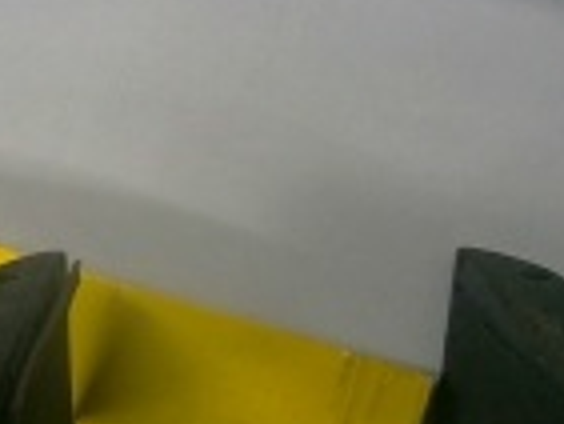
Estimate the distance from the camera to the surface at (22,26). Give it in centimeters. In this image, the depth of the surface at (22,26) is roughly 14.7 cm.
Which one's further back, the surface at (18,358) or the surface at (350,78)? Between the surface at (18,358) and the surface at (350,78), the object deeper in the scene is the surface at (350,78).
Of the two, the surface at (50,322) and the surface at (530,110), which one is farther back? Of the surface at (50,322) and the surface at (530,110), the more remote from the camera is the surface at (530,110).
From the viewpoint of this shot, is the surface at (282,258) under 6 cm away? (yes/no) No
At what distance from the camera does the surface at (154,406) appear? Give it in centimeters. By my estimate, the surface at (154,406) is 11.2 cm from the camera.
